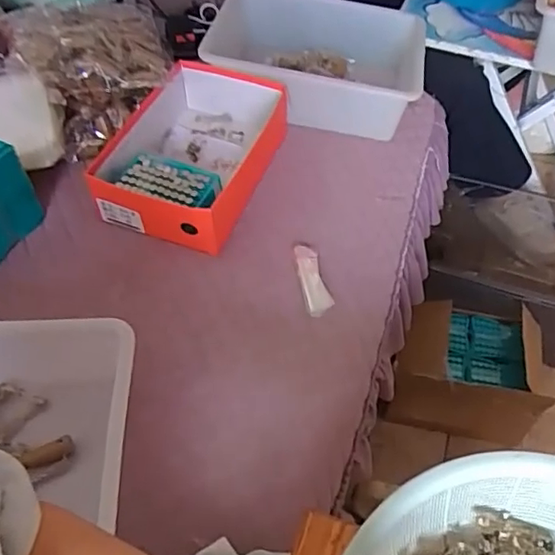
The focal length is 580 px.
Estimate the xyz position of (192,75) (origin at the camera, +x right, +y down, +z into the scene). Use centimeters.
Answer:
(-13.9, -33.5, 95.5)

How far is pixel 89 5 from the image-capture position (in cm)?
94.7

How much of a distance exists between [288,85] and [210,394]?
498 millimetres

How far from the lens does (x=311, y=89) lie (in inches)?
35.95

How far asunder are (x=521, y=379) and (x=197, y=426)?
645 mm

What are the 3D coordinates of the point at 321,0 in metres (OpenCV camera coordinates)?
(0.082, -0.518, 1.060)

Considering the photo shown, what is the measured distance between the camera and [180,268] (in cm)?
81.9

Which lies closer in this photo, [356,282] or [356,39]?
[356,282]

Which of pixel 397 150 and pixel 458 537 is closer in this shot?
pixel 458 537

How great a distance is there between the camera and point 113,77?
2.873 ft

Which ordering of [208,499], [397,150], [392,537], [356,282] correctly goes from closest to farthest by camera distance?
[392,537], [208,499], [356,282], [397,150]

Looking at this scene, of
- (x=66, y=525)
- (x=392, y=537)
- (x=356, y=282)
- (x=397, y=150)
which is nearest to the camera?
(x=66, y=525)

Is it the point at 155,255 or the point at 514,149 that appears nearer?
the point at 155,255

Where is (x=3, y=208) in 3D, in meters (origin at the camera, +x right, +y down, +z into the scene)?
(-0.362, -0.093, 0.792)

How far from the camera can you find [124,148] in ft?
2.779

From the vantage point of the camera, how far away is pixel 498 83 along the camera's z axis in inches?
45.77

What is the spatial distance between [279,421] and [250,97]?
0.526 m

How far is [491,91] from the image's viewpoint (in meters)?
1.160

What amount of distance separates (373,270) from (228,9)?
0.600 m

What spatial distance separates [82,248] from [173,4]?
627 mm

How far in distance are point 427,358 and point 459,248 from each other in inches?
18.07

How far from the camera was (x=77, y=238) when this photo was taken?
0.854 m

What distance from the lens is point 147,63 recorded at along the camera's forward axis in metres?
0.893
